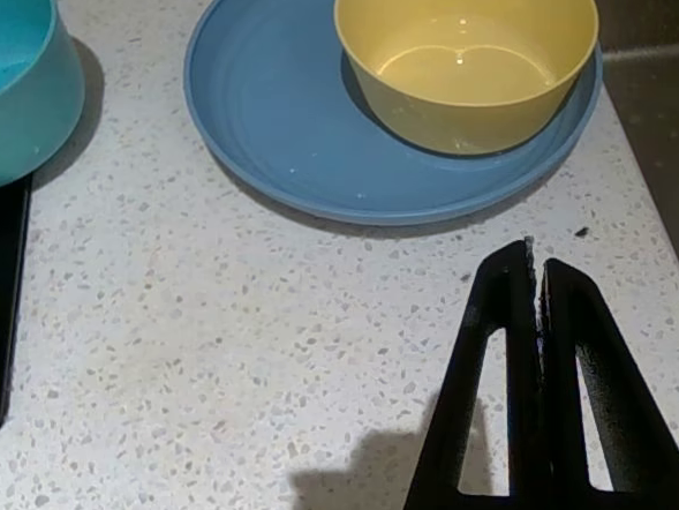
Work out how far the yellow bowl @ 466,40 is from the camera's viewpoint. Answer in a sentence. The yellow bowl @ 466,40 is at a depth of 373 millimeters.
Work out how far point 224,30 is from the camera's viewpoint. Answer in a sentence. Point 224,30 is at a depth of 377 millimeters.
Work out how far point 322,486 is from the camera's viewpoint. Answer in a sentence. Point 322,486 is at a depth of 269 millimeters.
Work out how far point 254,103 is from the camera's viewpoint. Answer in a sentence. Point 254,103 is at a depth of 360 millimeters.
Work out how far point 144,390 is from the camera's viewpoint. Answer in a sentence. Point 144,390 is at a depth of 297 millimeters.
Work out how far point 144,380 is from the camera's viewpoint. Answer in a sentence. Point 144,380 is at a depth of 299 millimeters.
